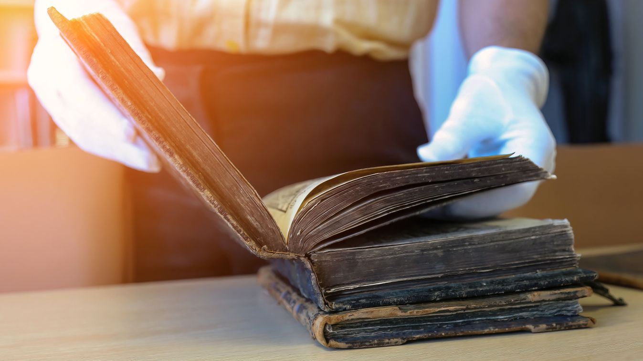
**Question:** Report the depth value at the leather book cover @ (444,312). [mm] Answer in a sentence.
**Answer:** The leather book cover @ (444,312) appears at a camera distance of 467 millimeters.

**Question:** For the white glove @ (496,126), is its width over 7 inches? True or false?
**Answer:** false

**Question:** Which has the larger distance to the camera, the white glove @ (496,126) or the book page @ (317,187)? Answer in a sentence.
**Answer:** For the white glove @ (496,126) versus the book page @ (317,187), the deeper object is the white glove.

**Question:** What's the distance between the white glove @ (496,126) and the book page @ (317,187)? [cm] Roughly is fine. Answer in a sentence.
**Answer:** The distance from the white glove @ (496,126) to the book page @ (317,187) is 25 centimeters.

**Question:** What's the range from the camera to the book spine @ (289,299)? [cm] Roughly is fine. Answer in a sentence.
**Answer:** The camera sees the book spine @ (289,299) at a depth of 54 centimeters.

